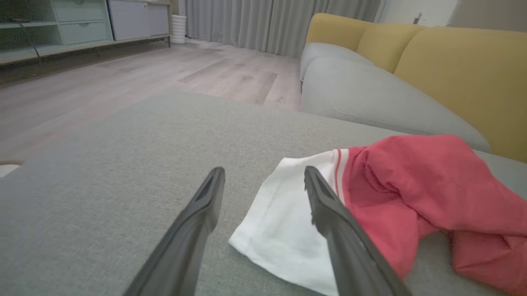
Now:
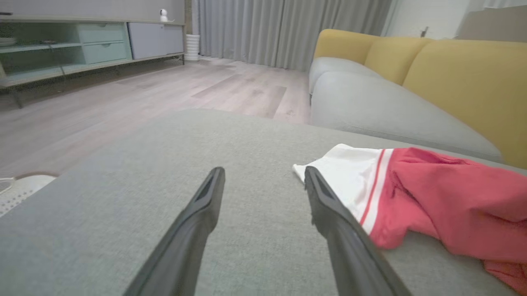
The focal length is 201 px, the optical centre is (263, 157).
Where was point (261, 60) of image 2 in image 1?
[252, 44]
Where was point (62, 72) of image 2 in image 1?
[37, 54]
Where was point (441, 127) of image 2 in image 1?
[431, 116]
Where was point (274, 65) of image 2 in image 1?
[265, 50]
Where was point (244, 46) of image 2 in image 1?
[234, 29]
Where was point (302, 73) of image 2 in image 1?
[293, 59]
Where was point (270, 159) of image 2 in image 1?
[253, 148]
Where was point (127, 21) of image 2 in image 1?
[107, 0]
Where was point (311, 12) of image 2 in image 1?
out of view
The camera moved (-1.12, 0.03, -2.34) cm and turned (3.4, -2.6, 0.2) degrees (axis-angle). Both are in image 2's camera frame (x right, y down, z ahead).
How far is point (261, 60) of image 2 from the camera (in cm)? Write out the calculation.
Same point in image 1: (252, 44)
Lens distortion: small
Corrected for the turn = (252, 44) rotated by (-3.4, 2.6, -0.2) degrees = (261, 59)
Disparity in y = 59 − 60 = -1 px, too small to triangulate
Depth by eye ≈ 355.8 cm
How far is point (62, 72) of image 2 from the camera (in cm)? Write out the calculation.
Same point in image 1: (37, 54)
Lens distortion: too large to triangulate
Depth by eye ≈ 130.5 cm
